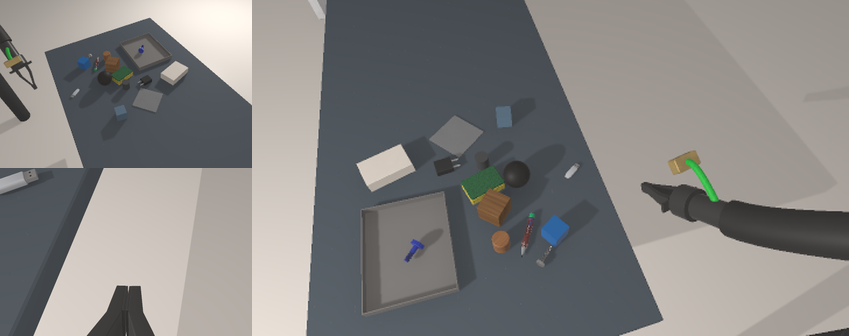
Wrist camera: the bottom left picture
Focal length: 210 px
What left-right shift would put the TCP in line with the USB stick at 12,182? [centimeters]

Roughly 12.2cm to the left for the USB stick at 12,182.

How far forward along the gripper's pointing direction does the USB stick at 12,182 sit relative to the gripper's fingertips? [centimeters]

About 10.7cm along the axis.

